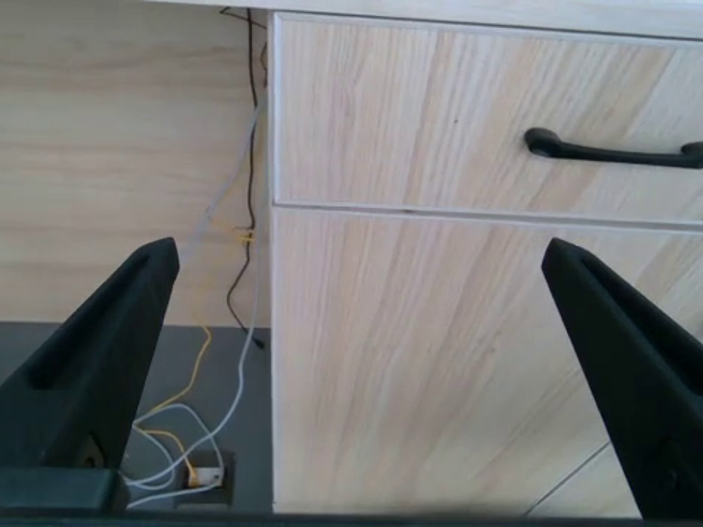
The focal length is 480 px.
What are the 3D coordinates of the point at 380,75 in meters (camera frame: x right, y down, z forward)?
(0.016, -0.107, 0.276)

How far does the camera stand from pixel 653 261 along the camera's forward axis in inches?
16.32

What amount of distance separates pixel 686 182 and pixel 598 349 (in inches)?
12.19

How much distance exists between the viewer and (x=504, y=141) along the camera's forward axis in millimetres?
314

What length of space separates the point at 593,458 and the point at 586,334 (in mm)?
736

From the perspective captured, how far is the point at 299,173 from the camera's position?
32.8 cm

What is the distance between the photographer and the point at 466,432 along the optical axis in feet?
2.161

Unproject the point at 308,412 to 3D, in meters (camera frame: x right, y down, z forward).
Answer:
(-0.053, 0.185, 0.586)

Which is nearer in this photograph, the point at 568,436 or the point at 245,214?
the point at 568,436

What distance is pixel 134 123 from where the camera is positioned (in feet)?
2.554

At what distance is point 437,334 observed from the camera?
0.490 metres

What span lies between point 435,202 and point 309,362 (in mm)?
247

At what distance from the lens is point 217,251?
38.54 inches

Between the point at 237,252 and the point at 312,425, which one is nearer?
the point at 312,425

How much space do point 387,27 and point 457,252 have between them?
7.61 inches

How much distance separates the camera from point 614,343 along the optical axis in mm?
103

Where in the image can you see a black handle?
[623, 155]

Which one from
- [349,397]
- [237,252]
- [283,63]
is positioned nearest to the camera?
[283,63]
